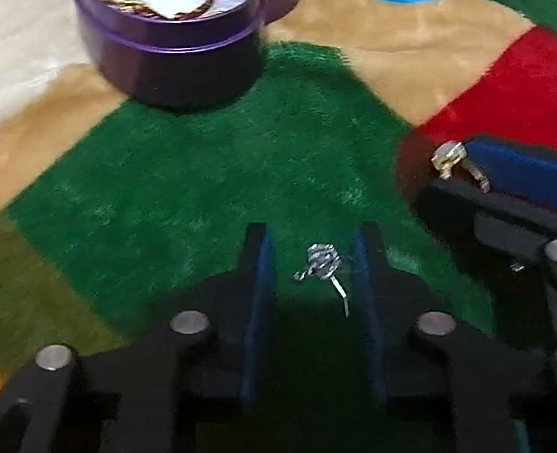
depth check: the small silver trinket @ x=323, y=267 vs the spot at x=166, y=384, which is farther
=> The small silver trinket @ x=323, y=267
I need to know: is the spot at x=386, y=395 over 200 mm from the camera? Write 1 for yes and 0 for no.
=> 0
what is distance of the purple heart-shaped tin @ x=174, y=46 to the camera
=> 125 mm
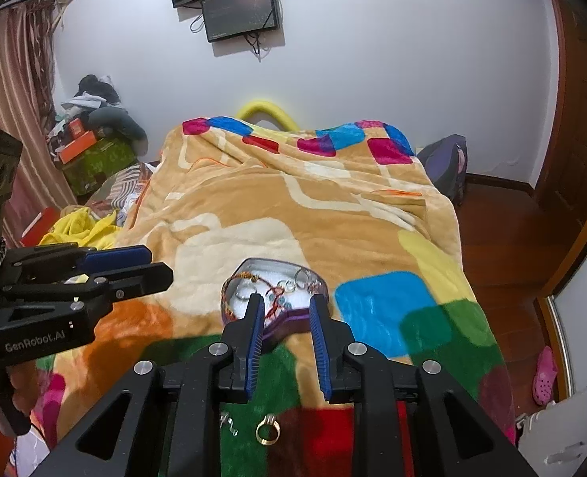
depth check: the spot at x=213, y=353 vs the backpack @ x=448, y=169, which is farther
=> The backpack @ x=448, y=169
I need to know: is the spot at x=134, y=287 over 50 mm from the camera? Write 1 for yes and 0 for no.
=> 1
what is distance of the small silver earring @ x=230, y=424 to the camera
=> 151 mm
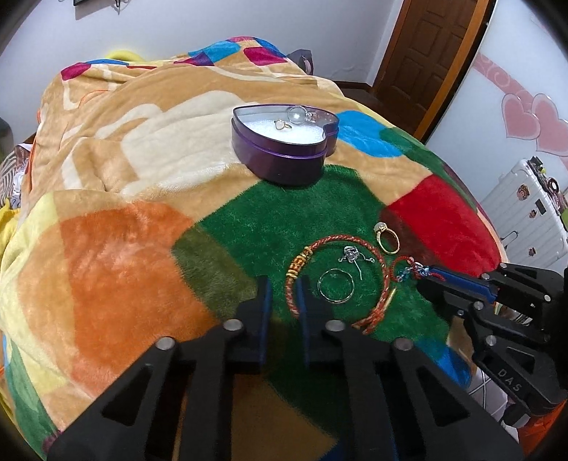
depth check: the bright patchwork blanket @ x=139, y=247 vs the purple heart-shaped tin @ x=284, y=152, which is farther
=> The purple heart-shaped tin
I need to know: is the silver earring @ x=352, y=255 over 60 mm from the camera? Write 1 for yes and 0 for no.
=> 1
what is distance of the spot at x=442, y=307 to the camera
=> 122 mm
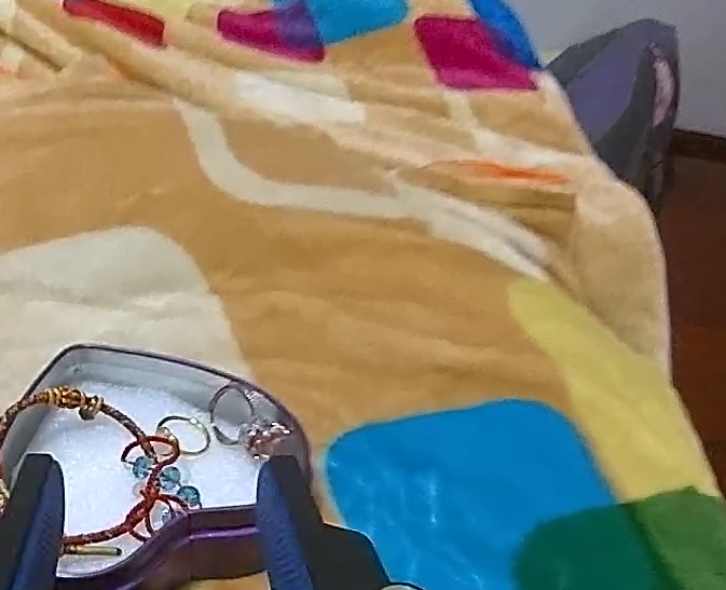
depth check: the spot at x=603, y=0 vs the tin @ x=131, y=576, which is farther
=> The spot at x=603, y=0
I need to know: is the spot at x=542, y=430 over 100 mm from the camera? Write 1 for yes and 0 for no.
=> 1
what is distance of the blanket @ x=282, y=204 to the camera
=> 331 mm
